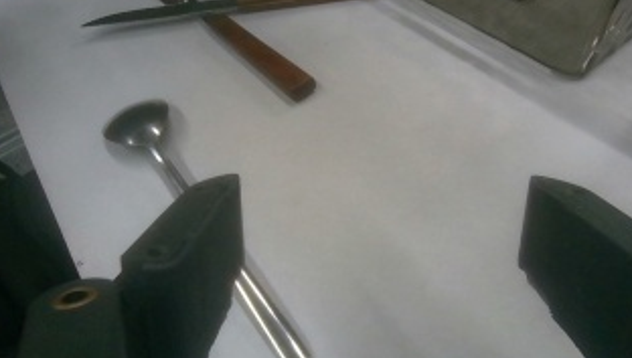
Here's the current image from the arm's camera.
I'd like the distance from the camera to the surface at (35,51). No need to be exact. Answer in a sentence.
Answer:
Relative to the camera, the surface at (35,51) sits at a depth of 0.31 m.
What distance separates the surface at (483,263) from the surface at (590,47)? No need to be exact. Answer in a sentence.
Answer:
Taking depth into account, the surface at (483,263) and the surface at (590,47) are 0.12 m apart.
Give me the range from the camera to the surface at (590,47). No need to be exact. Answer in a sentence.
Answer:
The camera is separated from the surface at (590,47) by 0.20 m.
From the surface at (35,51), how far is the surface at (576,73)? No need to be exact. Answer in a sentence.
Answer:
Going straight from the surface at (35,51) to the surface at (576,73) covers 0.34 m.
